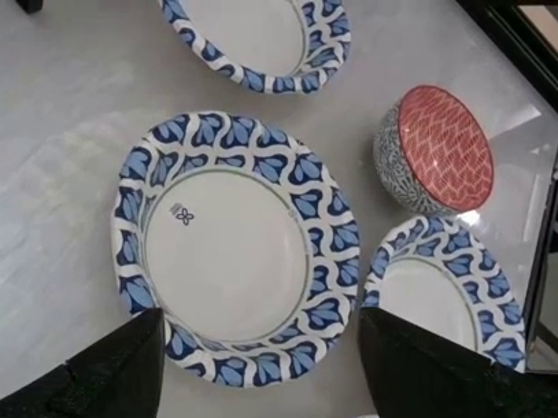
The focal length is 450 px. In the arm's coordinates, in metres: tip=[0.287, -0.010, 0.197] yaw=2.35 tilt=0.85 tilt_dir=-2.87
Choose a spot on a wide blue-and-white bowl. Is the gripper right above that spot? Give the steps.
Wide blue-and-white bowl: at (325, 54)
Spot straight below the gripper: (86, 383)
Offset right in the image ≈ 0.159 m
Offset up in the image ≈ 0.276 m
Image right, in the arm's axes = (cos(yaw), sin(yaw)) = (cos(2.35), sin(2.35)) = (-0.703, 0.711)
Image up, in the arm's axes = (-sin(yaw), cos(yaw)) = (-0.711, -0.703)
Move = offset right × image right + offset up × image up = 0.159 × (-0.703, 0.711) + 0.276 × (-0.711, -0.703) = (-0.308, -0.081) m
New position = tip + move = (0.287, -0.010) + (-0.308, -0.081) = (-0.021, -0.091) m
Distance to move = √((-0.308)² + (-0.081)²) = 0.318 m
Lined up (within 0.02 m)? 0.318 ≥ 0.02, so no
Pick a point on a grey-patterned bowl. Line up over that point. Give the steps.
Grey-patterned bowl: at (432, 156)
Spot straight below the gripper: (86, 383)
Offset right in the image ≈ 0.253 m
Offset up in the image ≈ 0.192 m
Image right, in the arm's axes = (cos(yaw), sin(yaw)) = (cos(2.35), sin(2.35)) = (-0.703, 0.711)
Image up, in the arm's axes = (-sin(yaw), cos(yaw)) = (-0.711, -0.703)
Move = offset right × image right + offset up × image up = 0.253 × (-0.703, 0.711) + 0.192 × (-0.711, -0.703) = (-0.314, 0.045) m
New position = tip + move = (0.287, -0.010) + (-0.314, 0.045) = (-0.027, 0.035) m
Distance to move = √((-0.314)² + 0.045²) = 0.317 m
Lined up already (within 0.02 m)? 0.317 ≥ 0.02, so no
